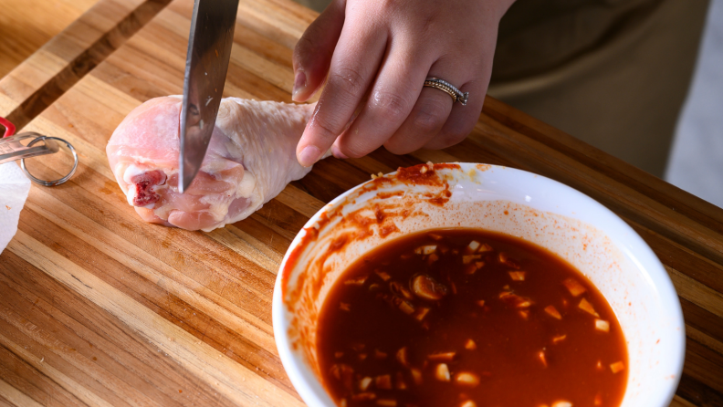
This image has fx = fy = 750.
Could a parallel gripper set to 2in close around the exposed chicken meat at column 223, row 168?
nope

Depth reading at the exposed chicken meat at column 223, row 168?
~15.3in

